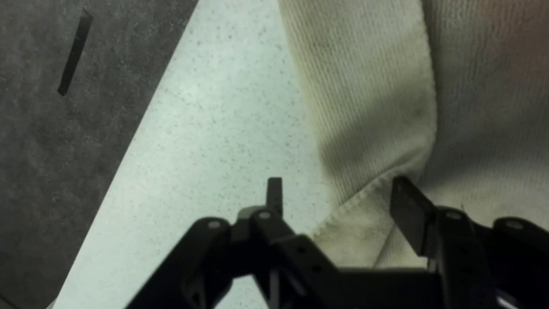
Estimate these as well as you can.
distance camera to the folded strip at (366, 82): 16 cm
sensor-to-spot at pixel (264, 114) distance: 20 cm
the spot at pixel (334, 102) depth (from camera): 16 cm
camera-to-spot at pixel (21, 32) distance: 158 cm
nearer to lens (the spot at pixel (485, 131) / the spot at pixel (225, 129)): The spot at pixel (485, 131)
distance camera to the spot at pixel (491, 59): 14 cm
